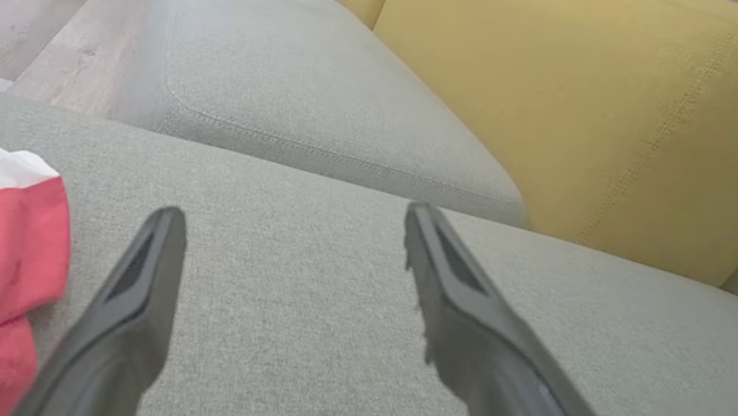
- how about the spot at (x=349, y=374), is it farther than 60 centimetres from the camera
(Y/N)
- N
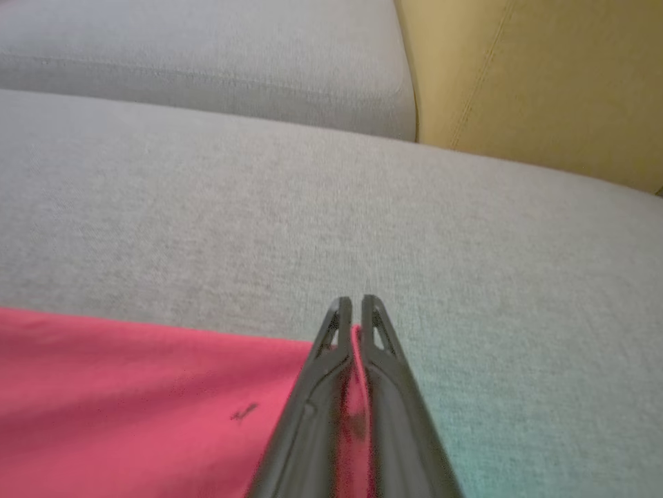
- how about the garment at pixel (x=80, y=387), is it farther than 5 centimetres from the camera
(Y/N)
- Y
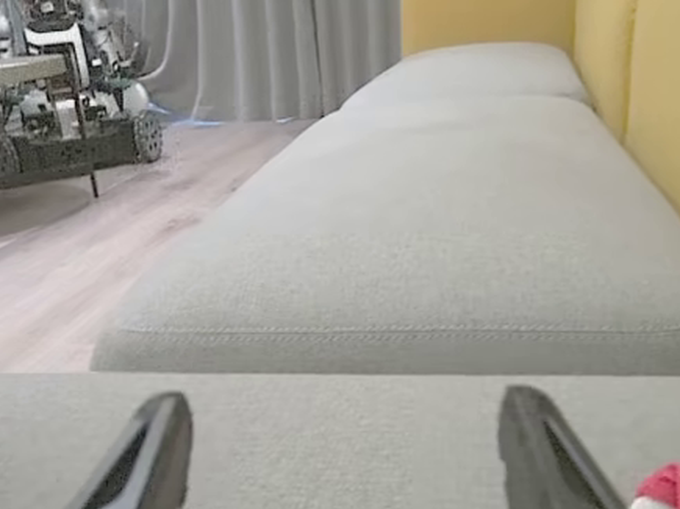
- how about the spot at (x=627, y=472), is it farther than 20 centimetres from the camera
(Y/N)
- Y
